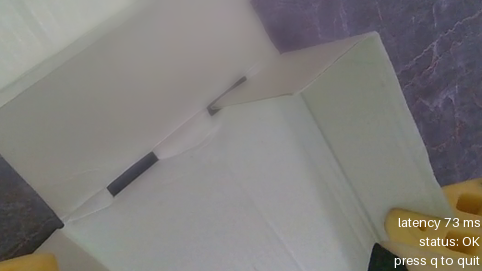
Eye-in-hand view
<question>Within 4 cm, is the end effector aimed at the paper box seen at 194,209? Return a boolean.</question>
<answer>true</answer>
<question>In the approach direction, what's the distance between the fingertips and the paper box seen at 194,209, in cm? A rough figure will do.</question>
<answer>4</answer>
